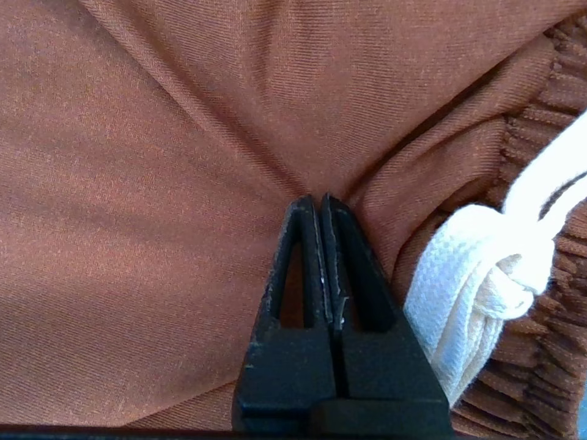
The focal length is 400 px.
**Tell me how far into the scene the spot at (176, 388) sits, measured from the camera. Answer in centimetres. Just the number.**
13.2

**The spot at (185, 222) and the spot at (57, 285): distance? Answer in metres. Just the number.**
0.046

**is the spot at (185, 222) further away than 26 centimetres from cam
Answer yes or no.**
no

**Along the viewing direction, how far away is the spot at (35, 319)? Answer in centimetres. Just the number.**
12.0

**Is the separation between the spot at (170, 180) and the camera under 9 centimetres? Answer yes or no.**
no

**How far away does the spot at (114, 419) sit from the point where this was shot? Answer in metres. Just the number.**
0.129

